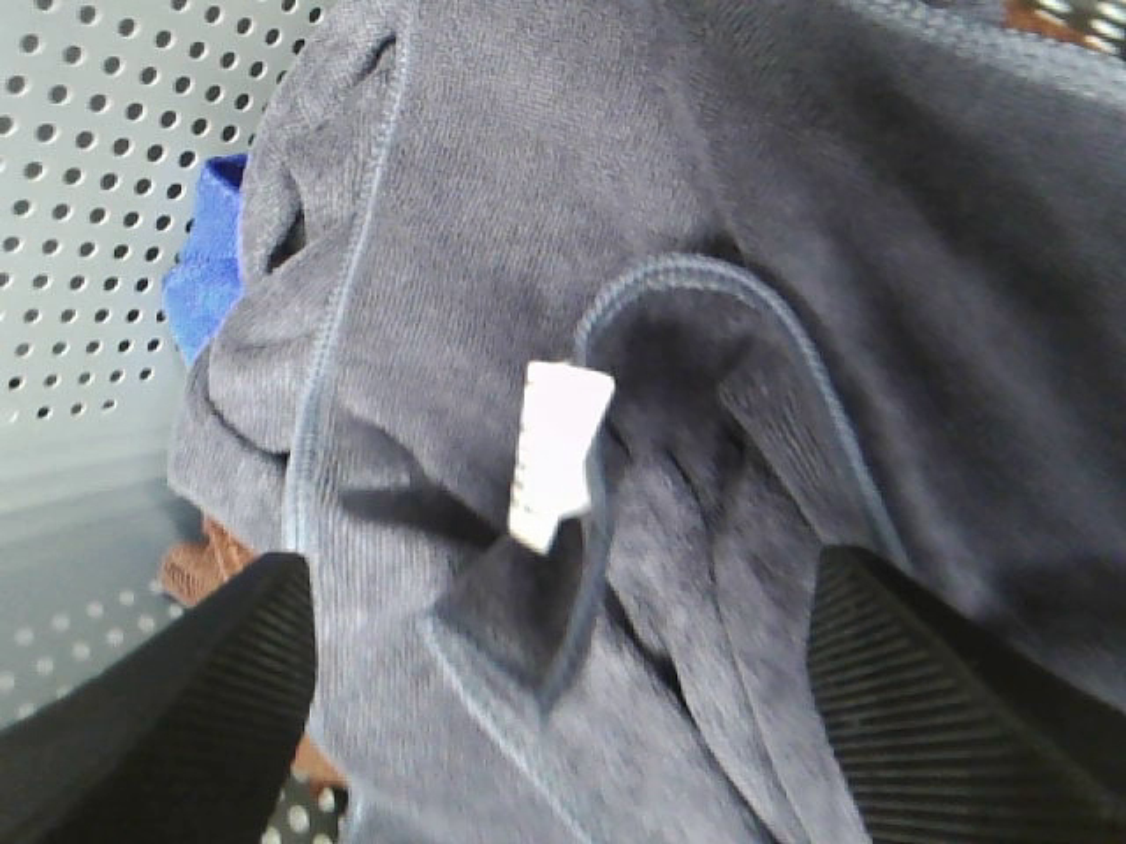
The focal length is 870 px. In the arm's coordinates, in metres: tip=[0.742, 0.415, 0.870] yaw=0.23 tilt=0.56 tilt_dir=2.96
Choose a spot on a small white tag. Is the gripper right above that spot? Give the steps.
Small white tag: at (556, 447)
Where the gripper would land: (713, 500)
Error right in the image ≈ -0.007 m
Error up in the image ≈ 0.020 m
Image right, in the arm's axes = (cos(yaw), sin(yaw)) = (cos(0.23), sin(0.23)) = (0.974, 0.228)
Image up, in the arm's axes = (-sin(yaw), cos(yaw)) = (-0.228, 0.974)
Move = error right × image right + error up × image up = -0.007 × (0.974, 0.228) + 0.020 × (-0.228, 0.974) = (-0.011, 0.018) m
Goal = tip + move = (0.742, 0.415) + (-0.011, 0.018) = (0.731, 0.433) m
Length of the move = √((-0.011)² + 0.018²) = 0.021 m
Lined up (within 0.02 m)? 0.021 ≥ 0.02, so no
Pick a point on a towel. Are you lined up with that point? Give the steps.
Towel: at (526, 231)
Where the gripper would land: (713, 500)
Error right in the image ≈ -0.050 m
Error up in the image ≈ 0.055 m
Image right, in the arm's axes = (cos(yaw), sin(yaw)) = (cos(0.23), sin(0.23)) = (0.974, 0.228)
Image up, in the arm's axes = (-sin(yaw), cos(yaw)) = (-0.228, 0.974)
Move = error right × image right + error up × image up = -0.050 × (0.974, 0.228) + 0.055 × (-0.228, 0.974) = (-0.061, 0.042) m
Goal = tip + move = (0.742, 0.415) + (-0.061, 0.042) = (0.681, 0.457) m
Length of the move = √((-0.061)² + 0.042²) = 0.074 m
Lined up (within 0.02 m)? 0.074 ≥ 0.02, so no
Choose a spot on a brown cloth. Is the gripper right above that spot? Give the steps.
Brown cloth: at (204, 565)
Where the gripper would land: (713, 500)
Error right in the image ≈ -0.138 m
Error up in the image ≈ -0.037 m
Image right, in the arm's axes = (cos(yaw), sin(yaw)) = (cos(0.23), sin(0.23)) = (0.974, 0.228)
Image up, in the arm's axes = (-sin(yaw), cos(yaw)) = (-0.228, 0.974)
Move = error right × image right + error up × image up = -0.138 × (0.974, 0.228) + (-0.037) × (-0.228, 0.974) = (-0.126, -0.068) m
Goal = tip + move = (0.742, 0.415) + (-0.126, -0.068) = (0.616, 0.347) m
Length of the move = √((-0.126)² + (-0.068)²) = 0.143 m
Lined up (within 0.02 m)? 0.143 ≥ 0.02, so no
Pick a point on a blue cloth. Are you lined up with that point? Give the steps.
Blue cloth: at (212, 257)
Where the gripper would land: (713, 500)
Error right in the image ≈ -0.158 m
Error up in the image ≈ 0.046 m
Image right, in the arm's axes = (cos(yaw), sin(yaw)) = (cos(0.23), sin(0.23)) = (0.974, 0.228)
Image up, in the arm's axes = (-sin(yaw), cos(yaw)) = (-0.228, 0.974)
Move = error right × image right + error up × image up = -0.158 × (0.974, 0.228) + 0.046 × (-0.228, 0.974) = (-0.164, 0.009) m
Goal = tip + move = (0.742, 0.415) + (-0.164, 0.009) = (0.578, 0.424) m
Length of the move = √((-0.164)² + 0.009²) = 0.164 m
Lined up (within 0.02 m)? 0.164 ≥ 0.02, so no
